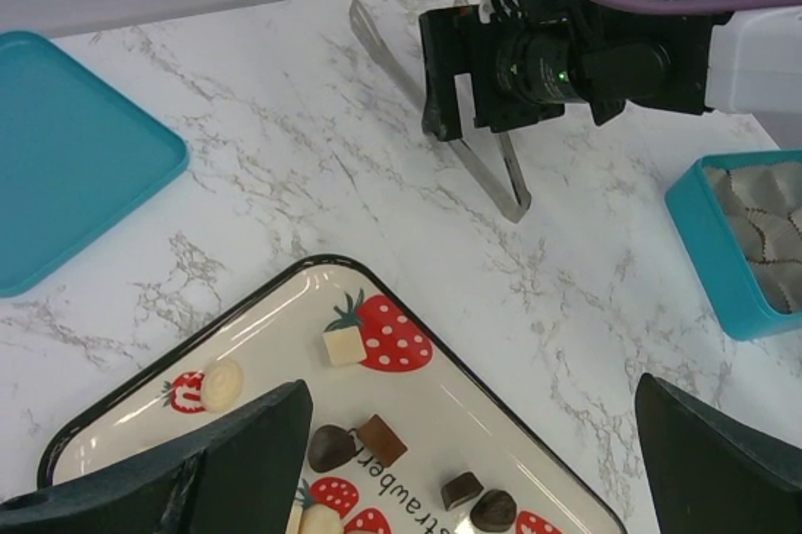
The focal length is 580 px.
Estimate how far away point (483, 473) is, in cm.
44.1
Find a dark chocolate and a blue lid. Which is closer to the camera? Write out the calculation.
Dark chocolate: at (332, 448), depth ≈ 39.5 cm
Blue lid: at (82, 155), depth ≈ 45.4 cm
Compare the depths: 39.5 < 45.4
Answer: dark chocolate
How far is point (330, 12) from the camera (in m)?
0.591
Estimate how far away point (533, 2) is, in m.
0.368
